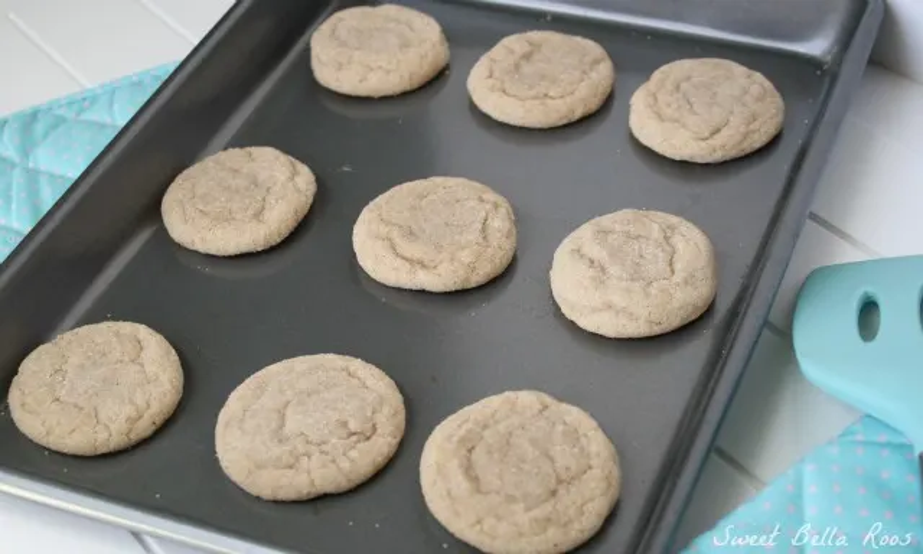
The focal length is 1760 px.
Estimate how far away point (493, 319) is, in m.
0.717
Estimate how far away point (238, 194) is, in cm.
76.7
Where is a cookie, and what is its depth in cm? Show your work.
Pixel: (309, 427)
Edges: (217, 452), (403, 403)
Apparent size = sqrt((403 - 217)**2 + (452 - 403)**2) = 192 px
Physical size ~ 7.4 cm
Depth = focal length * physical size / apparent size = 1760 * 7.4 / 192 = 67.8 cm
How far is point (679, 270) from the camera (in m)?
0.702
